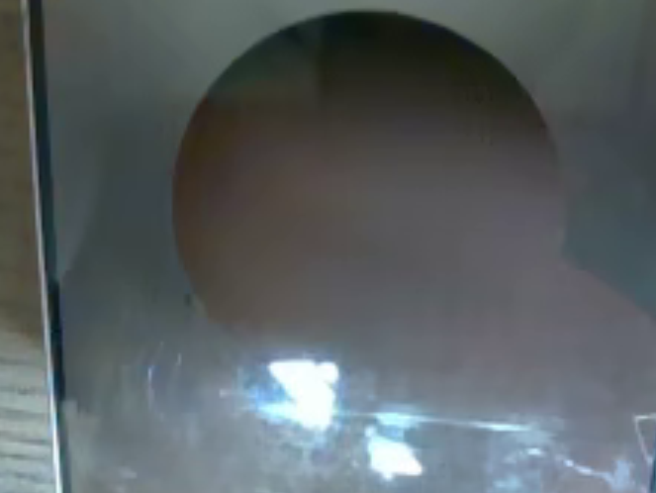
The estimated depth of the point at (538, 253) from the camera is 110 mm.
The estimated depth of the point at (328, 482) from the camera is 120 mm.
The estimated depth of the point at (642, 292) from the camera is 110 mm.
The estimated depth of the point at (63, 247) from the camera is 113 mm.
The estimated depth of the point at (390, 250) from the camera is 110 mm.
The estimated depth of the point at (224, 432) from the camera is 119 mm.
